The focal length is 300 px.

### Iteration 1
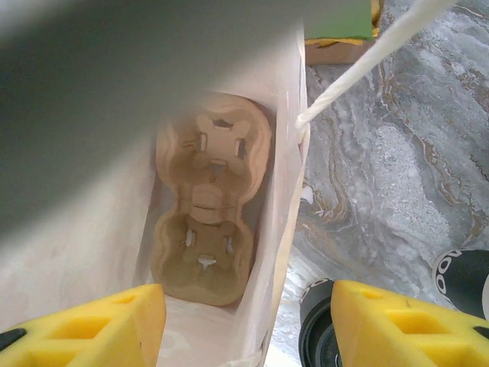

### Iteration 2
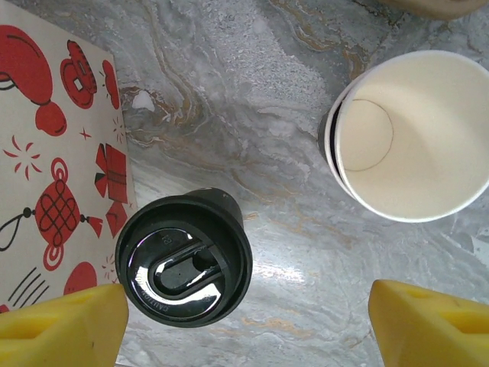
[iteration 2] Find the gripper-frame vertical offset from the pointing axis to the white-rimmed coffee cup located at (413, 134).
10 mm up
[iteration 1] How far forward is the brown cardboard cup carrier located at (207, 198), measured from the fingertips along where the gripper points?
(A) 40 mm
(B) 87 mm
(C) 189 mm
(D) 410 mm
(C) 189 mm
